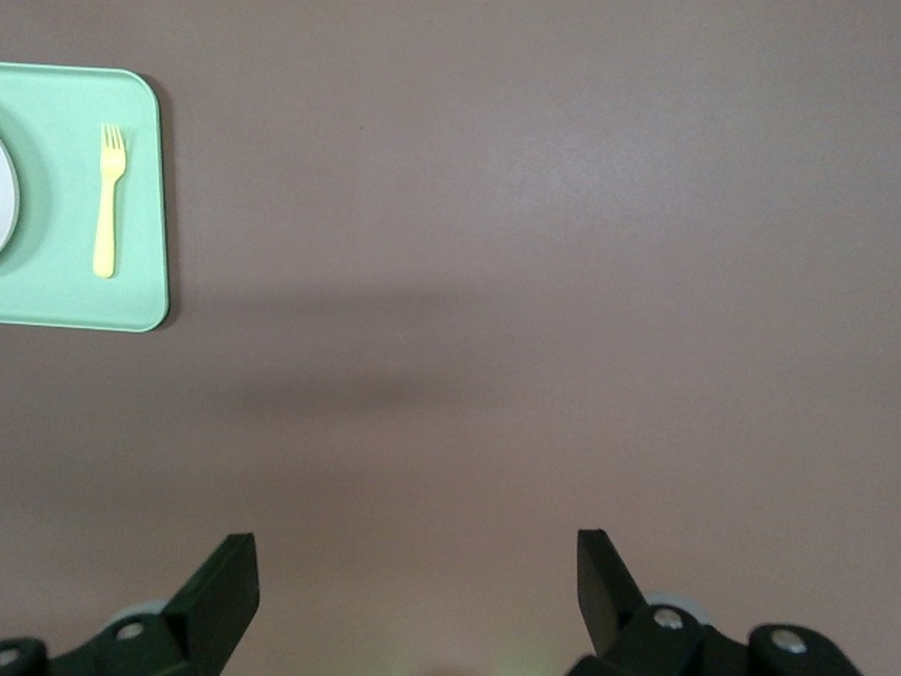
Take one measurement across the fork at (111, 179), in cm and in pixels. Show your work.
True span ~ 15.8 cm
Edge pixels: (105, 278), (115, 126)
Span in pixels = sqrt((115 - 105)**2 + (278 - 126)**2) = 152 px
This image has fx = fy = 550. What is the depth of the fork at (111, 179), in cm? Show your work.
Distance from the camera = focal length * true span / span in pixels = 550 * 15.8 / 152 = 57.2 cm
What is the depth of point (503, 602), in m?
0.650
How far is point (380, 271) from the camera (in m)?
0.575
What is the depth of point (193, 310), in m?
0.595
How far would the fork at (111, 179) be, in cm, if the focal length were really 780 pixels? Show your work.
Distance from the camera = focal length * true span / span in pixels = 780 * 15.8 / 152 = 81.1 cm
